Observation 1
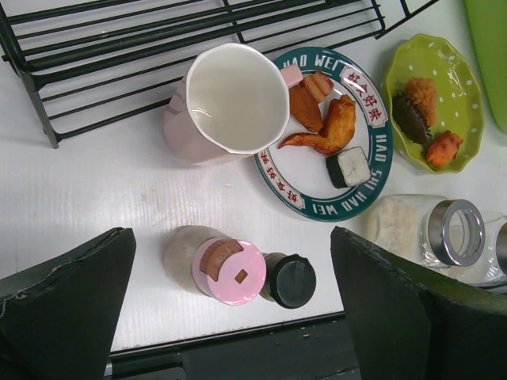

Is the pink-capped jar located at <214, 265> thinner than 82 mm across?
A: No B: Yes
B

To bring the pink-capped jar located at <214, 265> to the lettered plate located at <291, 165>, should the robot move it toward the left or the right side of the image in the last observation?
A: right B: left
A

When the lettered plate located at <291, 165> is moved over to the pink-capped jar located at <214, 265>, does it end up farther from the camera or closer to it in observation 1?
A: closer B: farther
A

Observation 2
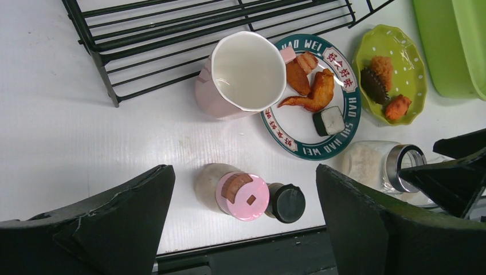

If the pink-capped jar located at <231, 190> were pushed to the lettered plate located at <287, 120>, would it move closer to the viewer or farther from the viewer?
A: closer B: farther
B

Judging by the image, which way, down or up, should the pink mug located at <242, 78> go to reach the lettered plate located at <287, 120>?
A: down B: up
A

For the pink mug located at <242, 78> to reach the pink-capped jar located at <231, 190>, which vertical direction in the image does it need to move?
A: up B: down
B

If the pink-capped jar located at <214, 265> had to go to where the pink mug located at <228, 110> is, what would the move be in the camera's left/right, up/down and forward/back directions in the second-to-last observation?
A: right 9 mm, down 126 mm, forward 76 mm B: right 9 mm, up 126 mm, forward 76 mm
B

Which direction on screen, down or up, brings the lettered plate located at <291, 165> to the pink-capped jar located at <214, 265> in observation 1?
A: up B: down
B

